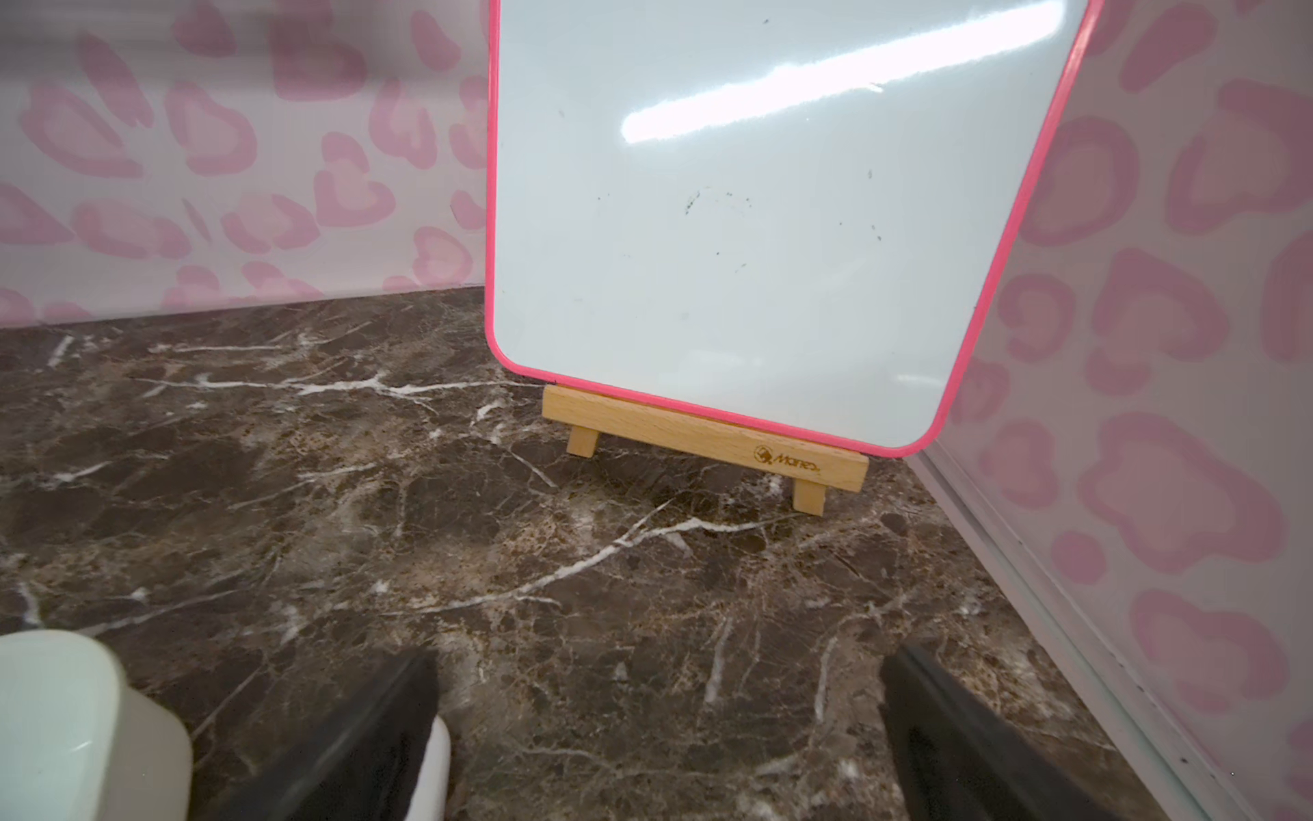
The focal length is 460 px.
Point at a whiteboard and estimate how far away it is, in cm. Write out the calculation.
Location: (746, 213)
Opposite edges: (487, 257), (1007, 257)
Size in the image = 1007 − 487 = 520 px
Real size ≈ 28.1 cm
Depth = focal length × real size / size in the image = 460 × 28.1 / 520 = 24.9 cm
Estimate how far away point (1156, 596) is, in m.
0.280
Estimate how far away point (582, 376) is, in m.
0.292
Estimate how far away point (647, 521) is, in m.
0.290
